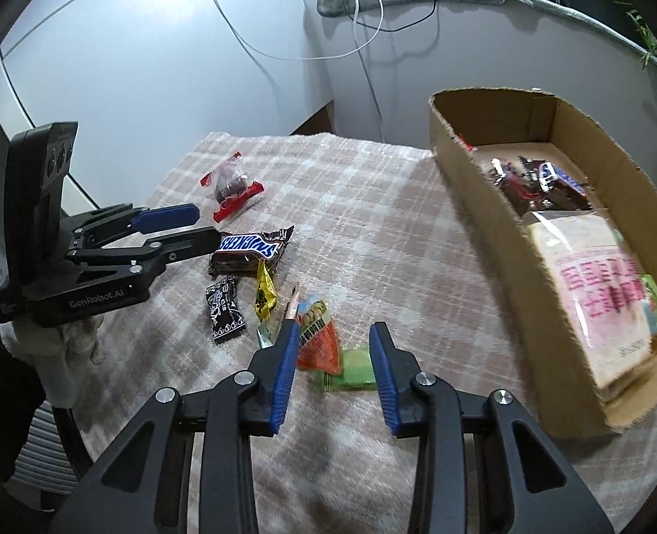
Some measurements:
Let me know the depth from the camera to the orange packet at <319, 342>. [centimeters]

about 13.6 cm

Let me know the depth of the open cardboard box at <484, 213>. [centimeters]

about 13.5 cm

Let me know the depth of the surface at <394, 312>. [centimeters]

about 15.3 cm

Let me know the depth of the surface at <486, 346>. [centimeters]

about 12.6 cm

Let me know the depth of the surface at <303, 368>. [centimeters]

about 14.4 cm

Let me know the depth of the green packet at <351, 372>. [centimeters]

about 13.5 cm

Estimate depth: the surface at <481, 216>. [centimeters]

about 14.3 cm

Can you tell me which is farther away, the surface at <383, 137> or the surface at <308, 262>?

the surface at <383, 137>

